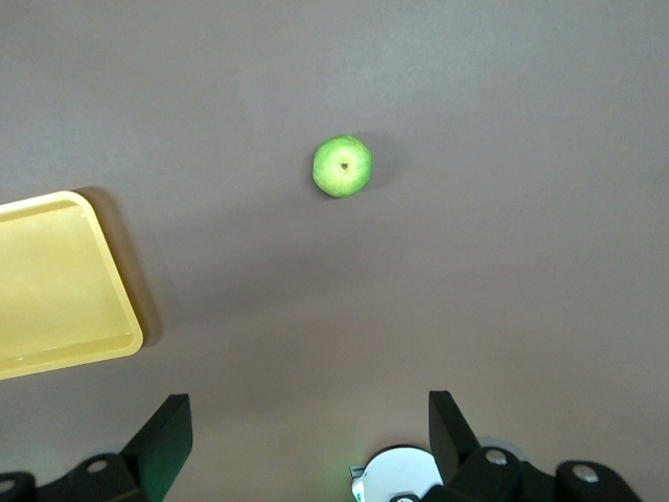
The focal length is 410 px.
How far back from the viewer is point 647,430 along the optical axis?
0.663 meters

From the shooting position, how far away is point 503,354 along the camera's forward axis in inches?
24.96

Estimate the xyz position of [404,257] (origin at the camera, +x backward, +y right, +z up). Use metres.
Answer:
(-0.595, 0.098, -0.008)

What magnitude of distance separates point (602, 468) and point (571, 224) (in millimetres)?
552

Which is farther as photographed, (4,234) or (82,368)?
(82,368)

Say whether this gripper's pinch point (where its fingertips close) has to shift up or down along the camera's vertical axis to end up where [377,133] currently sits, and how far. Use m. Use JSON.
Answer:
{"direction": "up", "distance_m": 0.220}

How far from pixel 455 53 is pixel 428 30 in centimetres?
4.5

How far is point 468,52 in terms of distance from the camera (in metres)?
0.510

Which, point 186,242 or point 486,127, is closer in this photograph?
point 486,127

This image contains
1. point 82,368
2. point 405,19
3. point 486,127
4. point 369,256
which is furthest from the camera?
point 82,368

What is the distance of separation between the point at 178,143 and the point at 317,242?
238mm

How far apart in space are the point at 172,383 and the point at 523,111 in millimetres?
677

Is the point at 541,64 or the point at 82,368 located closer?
the point at 541,64

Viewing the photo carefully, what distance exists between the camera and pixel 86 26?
0.522 metres

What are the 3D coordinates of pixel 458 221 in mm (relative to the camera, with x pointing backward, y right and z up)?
(-575, 173, 45)

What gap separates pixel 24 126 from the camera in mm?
563

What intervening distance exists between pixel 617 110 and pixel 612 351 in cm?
36.1

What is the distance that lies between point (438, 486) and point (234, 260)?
54.9cm

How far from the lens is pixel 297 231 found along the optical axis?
1.938ft

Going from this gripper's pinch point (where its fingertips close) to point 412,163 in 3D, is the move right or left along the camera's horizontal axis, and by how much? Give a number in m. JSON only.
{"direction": "right", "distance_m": 0.114}

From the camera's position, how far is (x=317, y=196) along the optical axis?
0.574 metres

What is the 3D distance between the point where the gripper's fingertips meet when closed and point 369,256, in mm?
441

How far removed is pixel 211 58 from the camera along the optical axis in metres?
0.526

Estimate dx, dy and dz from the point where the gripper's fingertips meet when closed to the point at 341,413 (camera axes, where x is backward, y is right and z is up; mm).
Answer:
(-517, 18, -212)

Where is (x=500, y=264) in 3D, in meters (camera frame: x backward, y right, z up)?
(-0.591, 0.239, -0.017)

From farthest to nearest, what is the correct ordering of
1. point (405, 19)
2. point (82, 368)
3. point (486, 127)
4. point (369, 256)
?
point (82, 368), point (369, 256), point (486, 127), point (405, 19)

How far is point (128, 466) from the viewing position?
0.109 metres
